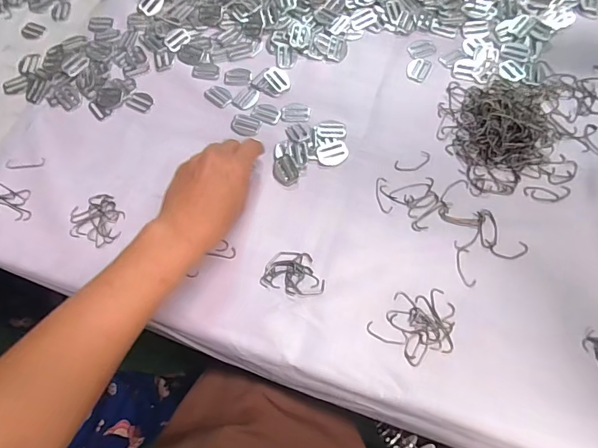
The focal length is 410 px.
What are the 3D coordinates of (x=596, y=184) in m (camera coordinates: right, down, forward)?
(0.298, -0.040, 0.415)

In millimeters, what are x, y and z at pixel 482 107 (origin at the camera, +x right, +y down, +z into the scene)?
(197, -125, 445)

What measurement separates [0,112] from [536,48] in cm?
63.1

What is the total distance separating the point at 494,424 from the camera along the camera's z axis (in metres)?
0.343

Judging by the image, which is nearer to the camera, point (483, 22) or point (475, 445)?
point (475, 445)

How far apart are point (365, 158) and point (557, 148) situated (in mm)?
201

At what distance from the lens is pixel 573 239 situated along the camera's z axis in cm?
39.4

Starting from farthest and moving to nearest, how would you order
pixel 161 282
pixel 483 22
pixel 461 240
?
pixel 483 22, pixel 461 240, pixel 161 282

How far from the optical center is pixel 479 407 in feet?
1.140

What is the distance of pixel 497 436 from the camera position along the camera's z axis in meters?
0.341

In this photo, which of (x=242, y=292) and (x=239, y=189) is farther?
(x=242, y=292)

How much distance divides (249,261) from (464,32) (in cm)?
38.2

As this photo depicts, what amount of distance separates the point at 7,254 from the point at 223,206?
0.246 m

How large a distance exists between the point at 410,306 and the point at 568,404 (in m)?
0.148

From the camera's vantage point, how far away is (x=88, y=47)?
50.9 centimetres

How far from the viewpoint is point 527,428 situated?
1.123 feet

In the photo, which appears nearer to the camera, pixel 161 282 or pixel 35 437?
pixel 35 437

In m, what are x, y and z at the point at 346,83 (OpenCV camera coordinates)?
(0.055, -0.165, 0.486)

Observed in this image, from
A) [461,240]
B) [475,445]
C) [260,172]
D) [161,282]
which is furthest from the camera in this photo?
[260,172]

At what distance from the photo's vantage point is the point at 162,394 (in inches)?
30.09

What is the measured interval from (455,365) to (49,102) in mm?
515

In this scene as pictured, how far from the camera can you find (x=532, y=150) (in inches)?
16.94

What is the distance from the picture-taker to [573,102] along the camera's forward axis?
18.02 inches
